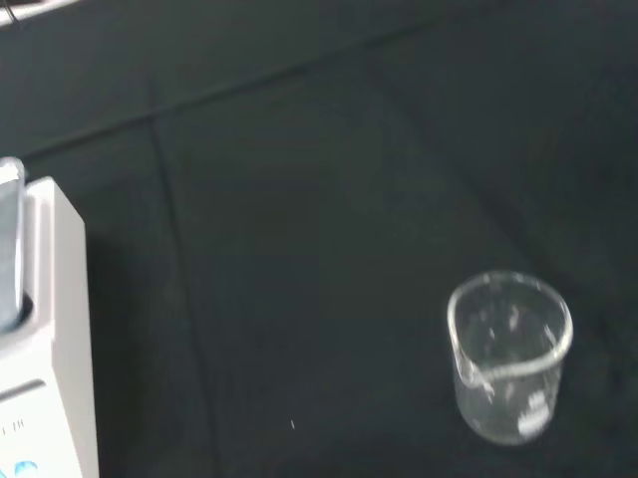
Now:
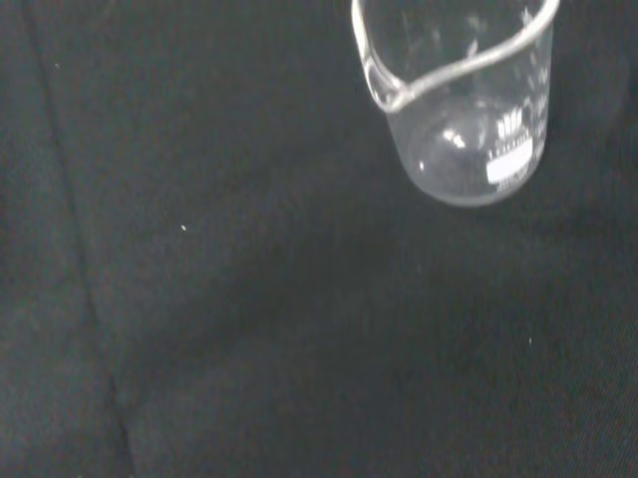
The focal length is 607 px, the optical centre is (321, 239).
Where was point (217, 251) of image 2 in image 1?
[320, 446]
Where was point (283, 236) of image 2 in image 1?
[369, 443]
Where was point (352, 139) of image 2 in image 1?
[421, 378]
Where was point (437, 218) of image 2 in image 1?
[480, 448]
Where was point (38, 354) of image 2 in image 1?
out of view
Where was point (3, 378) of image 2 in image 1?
out of view
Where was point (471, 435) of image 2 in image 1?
out of view
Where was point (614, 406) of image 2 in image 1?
out of view
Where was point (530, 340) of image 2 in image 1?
out of view
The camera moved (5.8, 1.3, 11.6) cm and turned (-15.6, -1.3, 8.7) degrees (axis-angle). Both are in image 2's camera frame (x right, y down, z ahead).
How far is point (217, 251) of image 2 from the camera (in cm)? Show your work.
Match in image 1: (320, 446)
Lens distortion: small
With the camera's turn undone = (320, 446) rotated by (15.6, 1.3, -8.7) degrees = (351, 271)
Shift in x = 351 − 217 = 134 px
Pixels from centre = 351 − 321 = 30 px
Depth = (focal length × move right − pixels from centre × move ahead) / shift = (607 × 5.8 − 30 × 11.6) / 134 = (3520.6 − 348) / 134 = 3172.6 / 134 = 23.7 cm
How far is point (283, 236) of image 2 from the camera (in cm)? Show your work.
Match in image 1: (369, 443)
Lens distortion: small
With the camera's turn undone = (369, 443) rotated by (15.6, 1.3, -8.7) degrees = (397, 261)
Shift in x = 397 − 283 = 114 px
Pixels from centre = 397 − 321 = 76 px
Depth = (focal length × move right − pixels from centre × move ahead) / shift = (607 × 5.8 − 76 × 11.6) / 114 = (3520.6 − 881.6) / 114 = 2639 / 114 = 23.1 cm
